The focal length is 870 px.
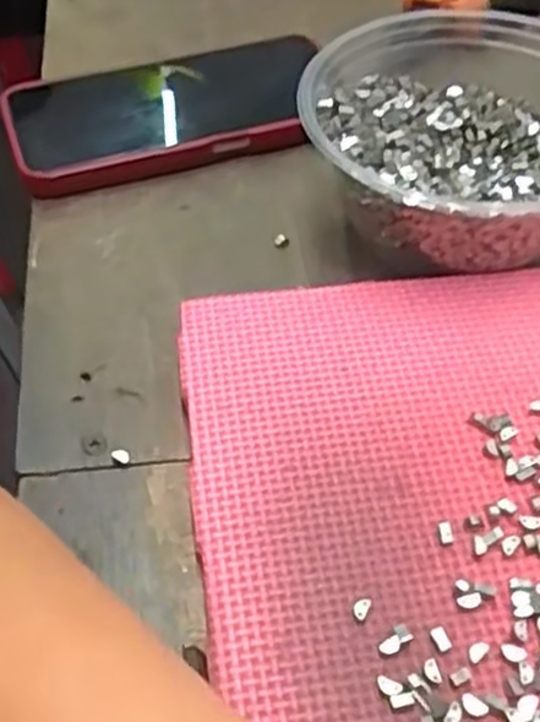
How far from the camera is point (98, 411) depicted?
319 millimetres

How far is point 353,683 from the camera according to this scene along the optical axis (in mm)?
238

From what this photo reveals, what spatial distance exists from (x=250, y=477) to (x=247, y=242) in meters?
0.135

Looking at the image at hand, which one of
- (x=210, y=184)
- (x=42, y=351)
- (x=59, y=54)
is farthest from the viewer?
(x=59, y=54)

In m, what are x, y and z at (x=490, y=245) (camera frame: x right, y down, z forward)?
(0.083, -0.043, 0.330)

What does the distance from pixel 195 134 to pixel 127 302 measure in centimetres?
10.5

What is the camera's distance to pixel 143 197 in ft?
1.302

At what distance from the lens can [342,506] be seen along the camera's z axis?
0.900 feet

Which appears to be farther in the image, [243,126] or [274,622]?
[243,126]

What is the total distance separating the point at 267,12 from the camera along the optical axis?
53.8 cm

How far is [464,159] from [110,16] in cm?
26.6

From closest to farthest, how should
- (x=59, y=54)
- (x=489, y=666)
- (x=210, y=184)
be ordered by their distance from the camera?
(x=489, y=666) → (x=210, y=184) → (x=59, y=54)

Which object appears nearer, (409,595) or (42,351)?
(409,595)

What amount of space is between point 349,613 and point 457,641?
0.031 meters

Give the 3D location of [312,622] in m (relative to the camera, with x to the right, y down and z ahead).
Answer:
(0.012, 0.075, 0.250)

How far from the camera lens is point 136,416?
1.036ft

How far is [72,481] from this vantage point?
0.979ft

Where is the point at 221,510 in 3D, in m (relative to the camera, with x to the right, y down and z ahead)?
(-0.016, 0.047, 0.273)

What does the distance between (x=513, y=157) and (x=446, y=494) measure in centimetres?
17.1

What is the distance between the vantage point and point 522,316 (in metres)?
0.330

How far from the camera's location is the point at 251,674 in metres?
0.240

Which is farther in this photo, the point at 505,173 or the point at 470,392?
the point at 505,173

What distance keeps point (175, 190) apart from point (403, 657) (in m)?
0.241
